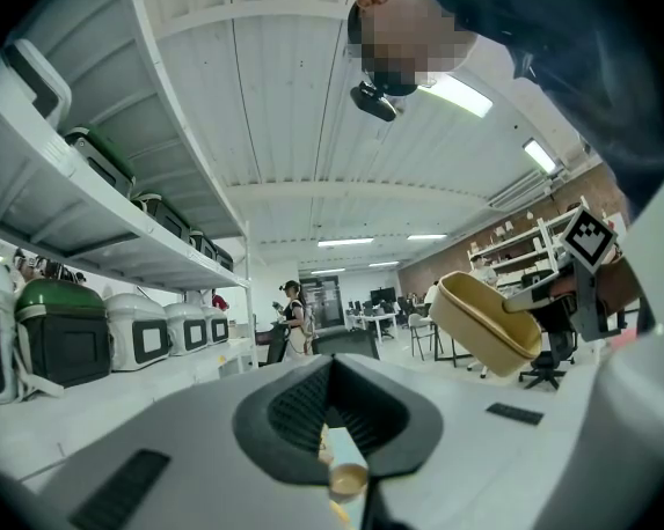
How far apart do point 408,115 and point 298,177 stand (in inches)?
58.95

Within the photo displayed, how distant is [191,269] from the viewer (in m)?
0.651

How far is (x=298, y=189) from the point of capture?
7.231ft

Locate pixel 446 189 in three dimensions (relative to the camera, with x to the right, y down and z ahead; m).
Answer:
(2.098, -1.401, 2.750)

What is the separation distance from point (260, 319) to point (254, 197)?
3352 millimetres

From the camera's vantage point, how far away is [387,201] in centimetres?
297.8

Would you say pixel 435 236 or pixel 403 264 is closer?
pixel 435 236

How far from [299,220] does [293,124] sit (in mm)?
1910

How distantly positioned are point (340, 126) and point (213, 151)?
4.407 feet

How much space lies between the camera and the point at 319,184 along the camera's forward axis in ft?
7.454

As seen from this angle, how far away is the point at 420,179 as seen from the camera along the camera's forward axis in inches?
97.35

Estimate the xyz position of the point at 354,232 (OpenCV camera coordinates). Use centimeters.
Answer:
(52.0, -78.3, 407.7)

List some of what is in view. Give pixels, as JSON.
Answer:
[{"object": "held container", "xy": [486, 317]}]

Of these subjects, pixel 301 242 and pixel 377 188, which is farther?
pixel 301 242

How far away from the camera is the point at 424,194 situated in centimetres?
266.9

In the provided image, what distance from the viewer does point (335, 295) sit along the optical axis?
5.306m

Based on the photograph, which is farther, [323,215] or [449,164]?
[323,215]

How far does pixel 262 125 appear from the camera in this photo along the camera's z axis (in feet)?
4.445
